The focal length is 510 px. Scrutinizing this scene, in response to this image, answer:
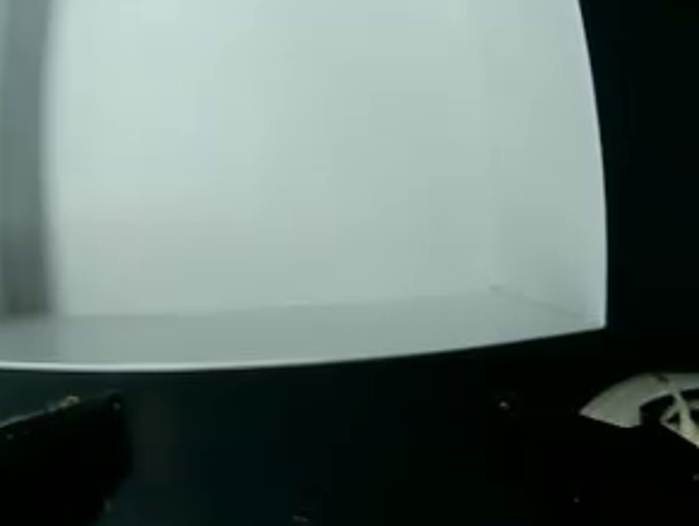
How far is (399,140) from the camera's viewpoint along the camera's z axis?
0.342m

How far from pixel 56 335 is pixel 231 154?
165mm

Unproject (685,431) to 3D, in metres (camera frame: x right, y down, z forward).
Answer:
(0.252, 0.128, 0.304)

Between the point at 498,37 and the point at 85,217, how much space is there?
1.026 ft

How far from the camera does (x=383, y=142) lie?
341 millimetres

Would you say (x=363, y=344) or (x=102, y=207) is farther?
(x=102, y=207)

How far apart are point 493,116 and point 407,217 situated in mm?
94

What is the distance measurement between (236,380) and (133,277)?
0.338 feet

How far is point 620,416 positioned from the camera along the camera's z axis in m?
0.344

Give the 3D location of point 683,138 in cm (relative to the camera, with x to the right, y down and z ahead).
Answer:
(29.5, -10.4, 36.6)

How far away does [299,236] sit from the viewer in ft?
1.119

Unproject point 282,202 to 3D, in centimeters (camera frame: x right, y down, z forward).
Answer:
(-4.5, -4.0, 33.8)

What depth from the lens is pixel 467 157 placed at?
1.141ft

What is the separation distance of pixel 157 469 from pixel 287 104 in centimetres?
28.7

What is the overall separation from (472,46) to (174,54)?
0.710 feet

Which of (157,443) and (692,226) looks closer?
(157,443)

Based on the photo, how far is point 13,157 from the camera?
316mm

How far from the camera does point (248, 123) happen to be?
0.332 meters

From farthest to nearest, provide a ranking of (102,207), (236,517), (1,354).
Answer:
(236,517) → (102,207) → (1,354)

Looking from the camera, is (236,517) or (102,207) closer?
(102,207)

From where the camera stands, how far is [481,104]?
0.346 meters

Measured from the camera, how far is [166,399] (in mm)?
342

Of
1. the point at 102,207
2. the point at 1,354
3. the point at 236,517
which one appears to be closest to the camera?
the point at 1,354
